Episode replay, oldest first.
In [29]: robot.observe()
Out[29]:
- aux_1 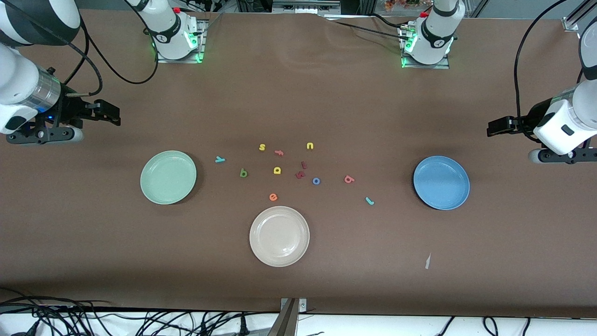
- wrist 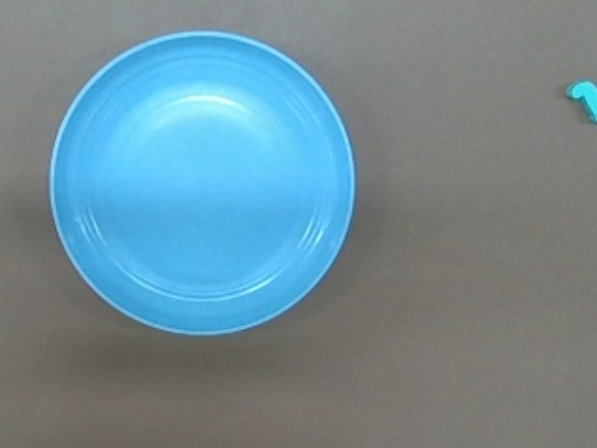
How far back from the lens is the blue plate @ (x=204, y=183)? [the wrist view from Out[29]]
Approx. 49.2 cm

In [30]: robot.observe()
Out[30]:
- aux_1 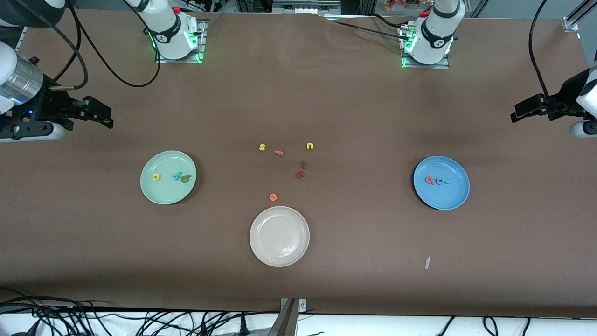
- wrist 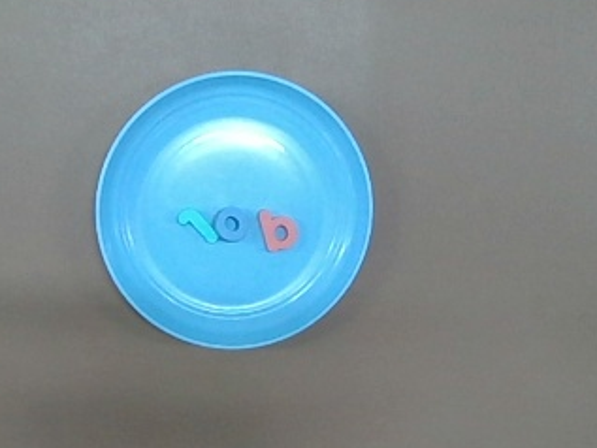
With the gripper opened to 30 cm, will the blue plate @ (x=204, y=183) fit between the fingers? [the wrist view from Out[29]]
Yes

